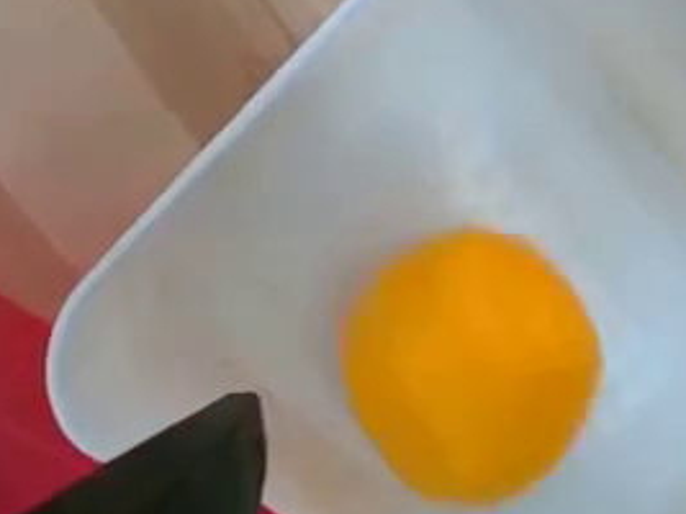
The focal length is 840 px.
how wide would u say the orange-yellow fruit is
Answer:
7cm
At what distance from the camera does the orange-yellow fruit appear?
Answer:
20cm
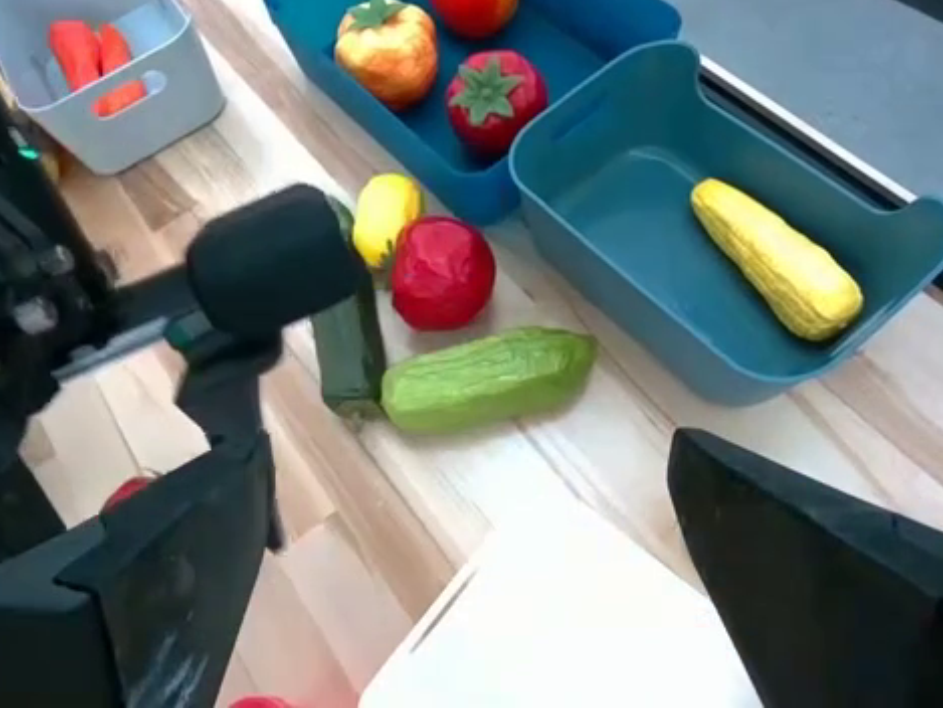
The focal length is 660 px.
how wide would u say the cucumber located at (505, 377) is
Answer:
5cm
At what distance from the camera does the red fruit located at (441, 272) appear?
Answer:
37cm
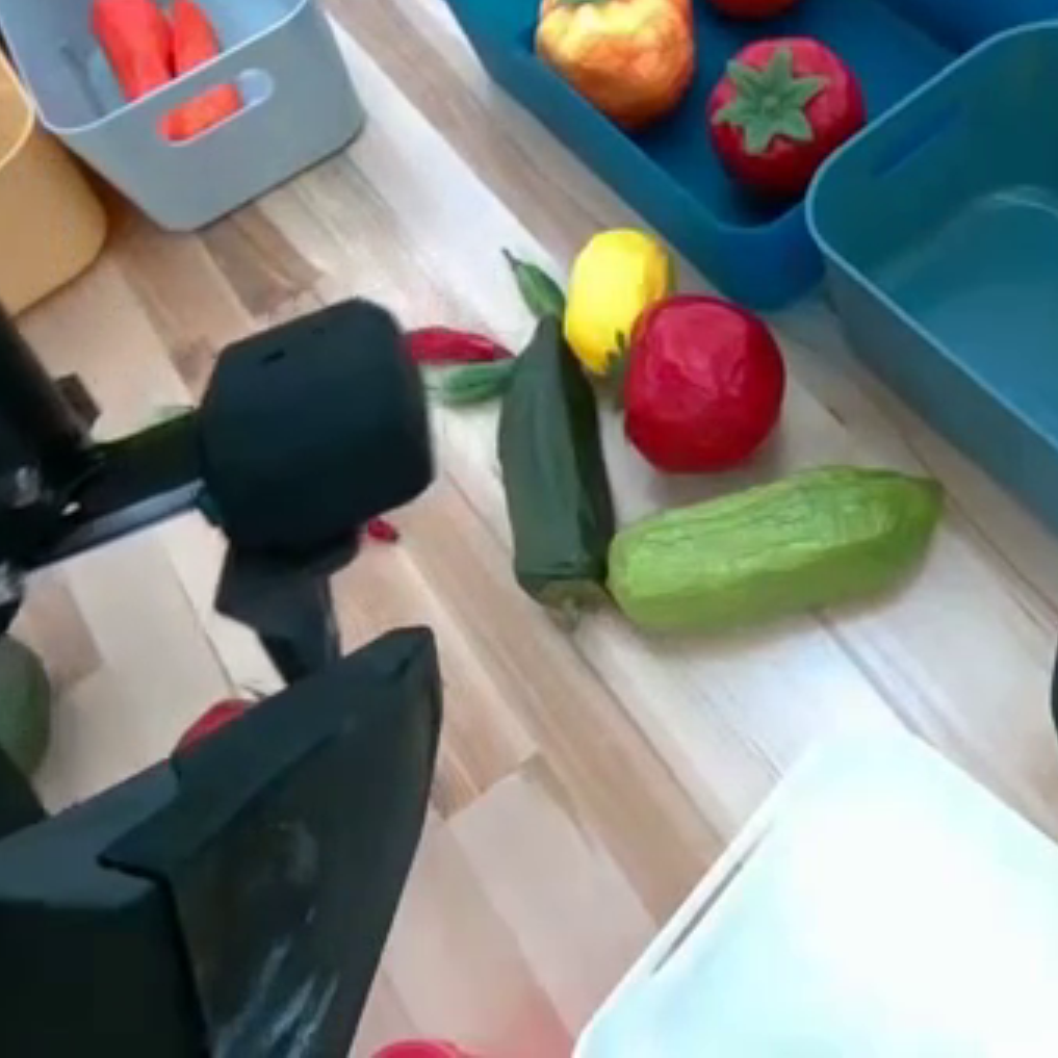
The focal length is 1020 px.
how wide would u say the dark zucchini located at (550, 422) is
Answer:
4cm
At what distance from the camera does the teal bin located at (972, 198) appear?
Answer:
45cm
